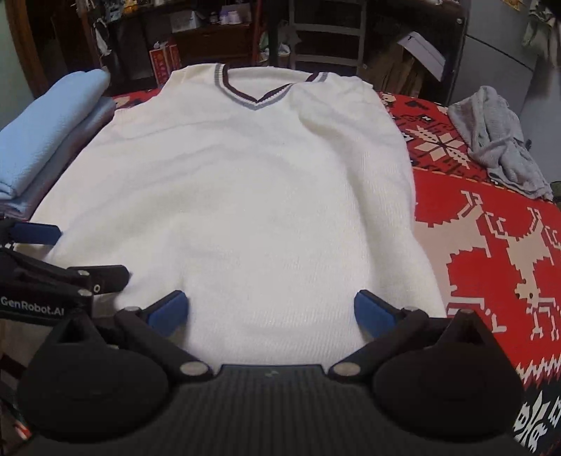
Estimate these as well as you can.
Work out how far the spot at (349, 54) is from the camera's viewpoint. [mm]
1267 mm.
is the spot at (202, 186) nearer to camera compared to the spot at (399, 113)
Yes.
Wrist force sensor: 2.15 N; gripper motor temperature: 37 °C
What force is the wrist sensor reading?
2.15 N
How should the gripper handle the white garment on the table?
Pinch the fabric gently and lift it slowly so it doesn't snag or stretch.
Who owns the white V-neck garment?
The photo can't tell me that.
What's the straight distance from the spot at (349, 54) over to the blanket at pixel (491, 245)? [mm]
1562 mm.
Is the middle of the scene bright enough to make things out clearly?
Yes, it's well lit.
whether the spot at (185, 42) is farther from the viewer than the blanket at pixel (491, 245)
Yes.
